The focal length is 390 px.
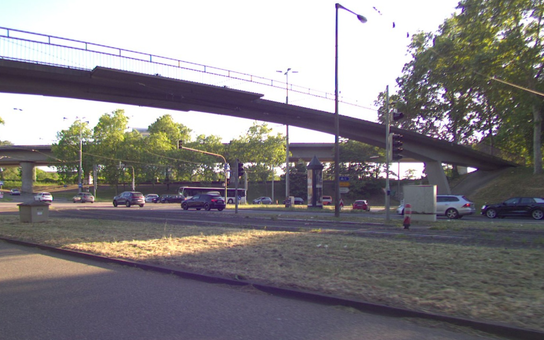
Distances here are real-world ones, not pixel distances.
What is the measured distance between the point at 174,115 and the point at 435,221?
1587 centimetres

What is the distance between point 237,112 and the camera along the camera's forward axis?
23.1 meters

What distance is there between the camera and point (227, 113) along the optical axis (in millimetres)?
22751

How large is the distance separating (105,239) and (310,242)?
20.2 ft

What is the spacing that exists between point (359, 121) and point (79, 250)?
22.6 meters

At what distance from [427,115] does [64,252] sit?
1686 inches

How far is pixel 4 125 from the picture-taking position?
67.6 meters

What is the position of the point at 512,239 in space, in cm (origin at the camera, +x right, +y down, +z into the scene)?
(668, 193, 1194)

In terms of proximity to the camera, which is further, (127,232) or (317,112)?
(317,112)

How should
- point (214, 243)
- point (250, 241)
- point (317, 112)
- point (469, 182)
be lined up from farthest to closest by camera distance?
point (469, 182) → point (317, 112) → point (250, 241) → point (214, 243)

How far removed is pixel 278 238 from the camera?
1151 cm

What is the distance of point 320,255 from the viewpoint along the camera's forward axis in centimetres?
859

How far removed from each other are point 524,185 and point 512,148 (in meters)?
36.4

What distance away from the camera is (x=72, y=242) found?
10.2m

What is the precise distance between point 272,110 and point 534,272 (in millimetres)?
17514

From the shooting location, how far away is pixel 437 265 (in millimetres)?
7572

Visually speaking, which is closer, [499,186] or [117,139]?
[499,186]

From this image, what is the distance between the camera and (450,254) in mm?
8608

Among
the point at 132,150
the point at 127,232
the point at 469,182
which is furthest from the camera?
the point at 132,150

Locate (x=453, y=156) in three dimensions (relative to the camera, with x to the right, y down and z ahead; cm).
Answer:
(1636, -112, 3837)

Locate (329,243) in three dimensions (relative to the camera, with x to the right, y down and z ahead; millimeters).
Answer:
(1448, 1852, 10392)

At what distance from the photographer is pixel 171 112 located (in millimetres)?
21830
